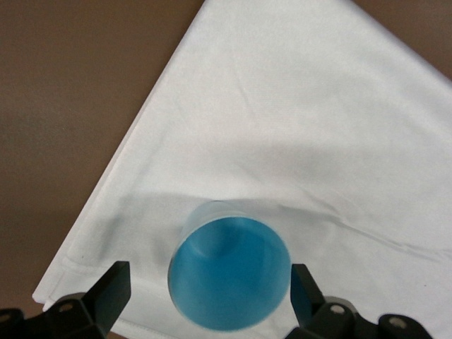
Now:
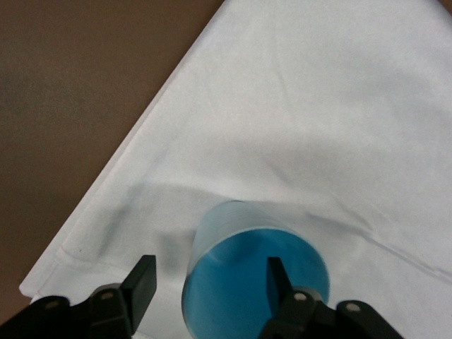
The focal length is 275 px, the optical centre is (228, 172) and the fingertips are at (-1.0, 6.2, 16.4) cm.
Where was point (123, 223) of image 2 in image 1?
[118, 230]
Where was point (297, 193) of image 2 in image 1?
[269, 189]
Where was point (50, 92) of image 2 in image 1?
[45, 124]
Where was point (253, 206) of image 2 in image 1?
[231, 204]
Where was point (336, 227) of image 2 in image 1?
[308, 215]
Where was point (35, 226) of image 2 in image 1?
[42, 240]
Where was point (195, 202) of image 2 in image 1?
[180, 205]
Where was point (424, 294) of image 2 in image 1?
[396, 268]
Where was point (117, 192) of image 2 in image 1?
[110, 203]
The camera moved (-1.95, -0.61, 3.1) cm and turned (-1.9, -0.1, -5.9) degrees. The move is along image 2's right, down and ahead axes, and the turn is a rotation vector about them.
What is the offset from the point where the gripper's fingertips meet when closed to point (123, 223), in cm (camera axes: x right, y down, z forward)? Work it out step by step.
Same point in image 1: (118, 230)
Lens distortion: small
With the camera's turn undone = (118, 230) rotated by (1.9, 0.1, 5.9) degrees = (114, 209)
Shift in y = 209 - 223 = -14 px
Pixels from centre = 209 - 172 = 37 px
Depth = (focal length × move down - pixels from centre × move ahead) / shift = (275 × (-0.61) - 37 × 3.1) / (-14) = (-167.75 - 114.7) / (-14) = -282.45 / (-14) = 20.2 cm
Right of the camera = (x - centre x) × depth / focal length = (123 - 228) × 20.2 / 275 = -7.7 cm
Down from the camera = (y - centre y) × depth / focal length = (223 - 172) × 20.2 / 275 = 3.7 cm
From the fingertips = (right, down, depth) - fingertips = (-7.7, 3.7, 20.2) - (-1.0, 6.2, 16.4) = (-6.7, -2.5, 3.8) cm
Would closing now pinch that exact spot? no
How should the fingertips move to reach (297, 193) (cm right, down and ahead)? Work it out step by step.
Same point in image 1: (269, 189)
Lens distortion: small
With the camera's turn undone = (269, 189) rotated by (1.9, 0.1, 5.9) degrees = (268, 184)
Shift in x = 268 - 297 = -29 px
Pixels from centre = 268 - 228 = 40 px
Depth = (focal length × move right - pixels from centre × move ahead) / shift = (275 × (-1.95) - 40 × 3.1) / (-29) = (-536.25 - 124) / (-29) = -660.25 / (-29) = 22.8 cm
Right of the camera = (x - centre x) × depth / focal length = (297 - 228) × 22.8 / 275 = 5.7 cm
Down from the camera = (y - centre y) × depth / focal length = (193 - 172) × 22.8 / 275 = 1.7 cm
From the fingertips = (right, down, depth) - fingertips = (5.7, 1.7, 22.8) - (-1.0, 6.2, 16.4) = (6.7, -4.5, 6.4) cm
Would closing now pinch that exact spot? no
